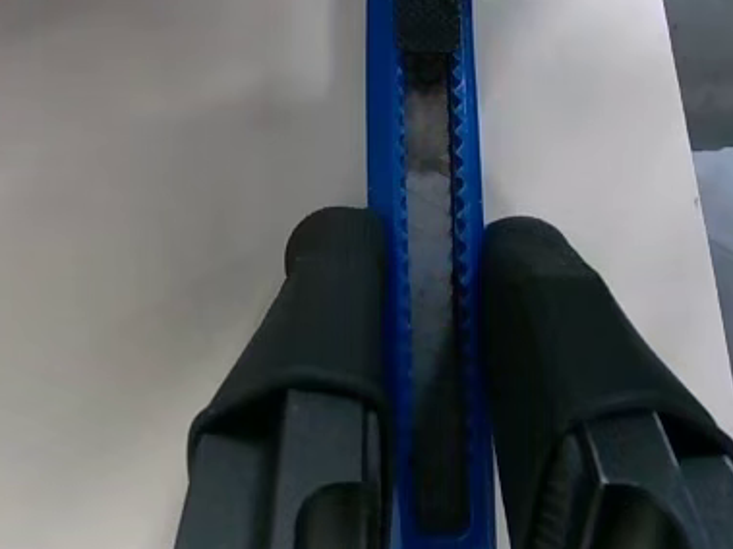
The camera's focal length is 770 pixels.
Query: From this vantage point, how far off is point (225, 103)? In centimeters, please. A rough figure will do.
Result: 12 cm
Query: Quick one: depth of point (666, 147)? In centimeters, please. A rough figure will do.
Result: 13 cm
Query: At what distance from the camera does point (569, 14) appear? In centimeters, please. A rough figure will do.
Result: 13 cm
Query: In this picture, how far from the camera is point (600, 37)? In centimeters, please. A rough figure will do.
Result: 13 cm
